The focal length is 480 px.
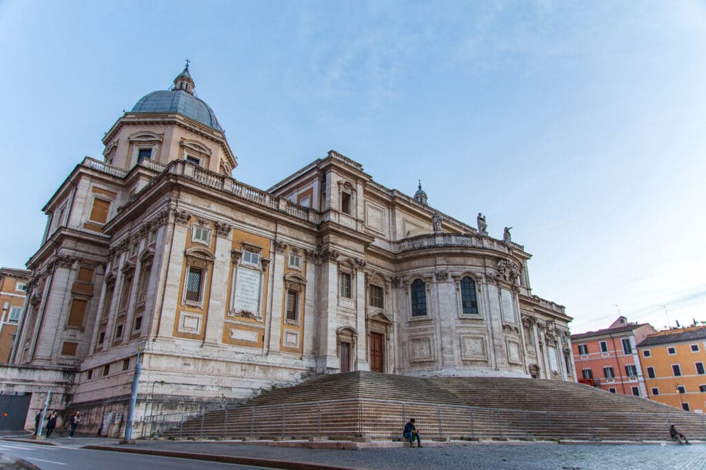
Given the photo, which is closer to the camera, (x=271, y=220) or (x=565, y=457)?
(x=565, y=457)

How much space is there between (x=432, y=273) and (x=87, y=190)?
71.2ft

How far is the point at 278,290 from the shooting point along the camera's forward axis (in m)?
24.6

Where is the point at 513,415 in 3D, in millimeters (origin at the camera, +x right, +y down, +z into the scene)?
(6417, 7217, 19109)

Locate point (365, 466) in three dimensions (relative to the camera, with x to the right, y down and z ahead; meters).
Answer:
(0.23, 4.18, 8.59)

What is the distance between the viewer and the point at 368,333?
2856cm

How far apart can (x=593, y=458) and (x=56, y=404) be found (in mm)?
23805

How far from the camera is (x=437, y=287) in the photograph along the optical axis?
98.1ft

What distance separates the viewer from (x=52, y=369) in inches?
945

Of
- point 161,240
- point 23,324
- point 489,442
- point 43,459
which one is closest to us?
point 43,459

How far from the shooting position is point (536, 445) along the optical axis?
15203mm

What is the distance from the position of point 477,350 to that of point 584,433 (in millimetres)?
10000

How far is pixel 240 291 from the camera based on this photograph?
23172 millimetres

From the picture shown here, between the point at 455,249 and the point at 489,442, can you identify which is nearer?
the point at 489,442

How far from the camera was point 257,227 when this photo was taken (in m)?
24.8

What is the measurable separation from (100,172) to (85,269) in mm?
6039

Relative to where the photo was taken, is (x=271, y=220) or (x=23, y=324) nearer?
(x=271, y=220)

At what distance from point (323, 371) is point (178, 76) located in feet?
91.1

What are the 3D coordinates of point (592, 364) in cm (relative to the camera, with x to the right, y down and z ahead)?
(2740, 1478, 5459)

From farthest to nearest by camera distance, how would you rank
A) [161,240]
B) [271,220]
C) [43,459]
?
[271,220] → [161,240] → [43,459]

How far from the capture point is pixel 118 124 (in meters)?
32.7

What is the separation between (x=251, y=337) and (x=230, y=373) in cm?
206

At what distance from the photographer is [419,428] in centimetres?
1548
